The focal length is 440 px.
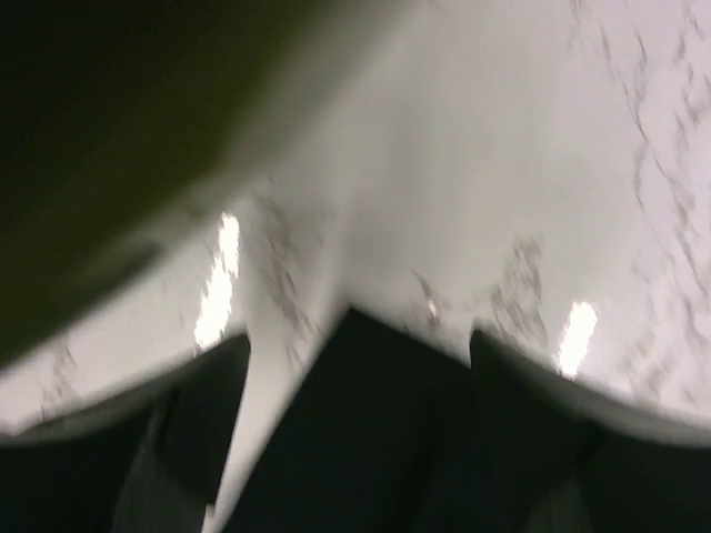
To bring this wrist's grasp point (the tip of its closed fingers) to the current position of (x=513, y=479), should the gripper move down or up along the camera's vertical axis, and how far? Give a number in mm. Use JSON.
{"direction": "down", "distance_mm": 28}

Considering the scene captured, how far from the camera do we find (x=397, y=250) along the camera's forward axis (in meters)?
0.181

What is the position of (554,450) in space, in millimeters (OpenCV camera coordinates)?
(34, 32, 75)

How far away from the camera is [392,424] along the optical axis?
0.198m

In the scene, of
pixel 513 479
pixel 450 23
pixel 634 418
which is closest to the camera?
pixel 634 418

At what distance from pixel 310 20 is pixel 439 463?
19.7 cm

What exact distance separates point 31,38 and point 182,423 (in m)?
0.152

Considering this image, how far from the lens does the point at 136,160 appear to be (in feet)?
0.536

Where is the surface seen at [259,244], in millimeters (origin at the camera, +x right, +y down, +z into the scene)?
(-41, -9, 175)

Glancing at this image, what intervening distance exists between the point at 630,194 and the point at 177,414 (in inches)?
7.57

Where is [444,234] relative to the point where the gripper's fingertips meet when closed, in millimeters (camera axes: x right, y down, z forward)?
(36, -33, 32)

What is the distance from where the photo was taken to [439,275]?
0.186 meters

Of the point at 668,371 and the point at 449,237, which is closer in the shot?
the point at 449,237

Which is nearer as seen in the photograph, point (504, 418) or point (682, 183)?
point (504, 418)

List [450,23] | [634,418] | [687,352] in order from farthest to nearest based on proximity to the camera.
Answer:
[687,352] > [450,23] > [634,418]

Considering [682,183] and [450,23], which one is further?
[682,183]

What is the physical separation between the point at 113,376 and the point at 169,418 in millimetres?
126

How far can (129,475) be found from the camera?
66mm

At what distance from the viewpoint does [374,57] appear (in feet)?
0.536

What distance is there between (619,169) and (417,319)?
107mm

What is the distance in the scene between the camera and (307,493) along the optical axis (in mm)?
202

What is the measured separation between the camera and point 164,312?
178 millimetres

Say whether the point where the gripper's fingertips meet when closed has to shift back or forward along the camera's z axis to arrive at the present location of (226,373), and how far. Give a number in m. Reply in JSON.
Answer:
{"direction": "back", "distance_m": 0.038}

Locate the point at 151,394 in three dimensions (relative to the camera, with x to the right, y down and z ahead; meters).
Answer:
(-0.039, 0.023, 0.080)

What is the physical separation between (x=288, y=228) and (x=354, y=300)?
0.134ft

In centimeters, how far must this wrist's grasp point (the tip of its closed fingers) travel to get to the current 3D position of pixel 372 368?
4.9

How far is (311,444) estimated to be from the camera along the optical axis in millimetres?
197
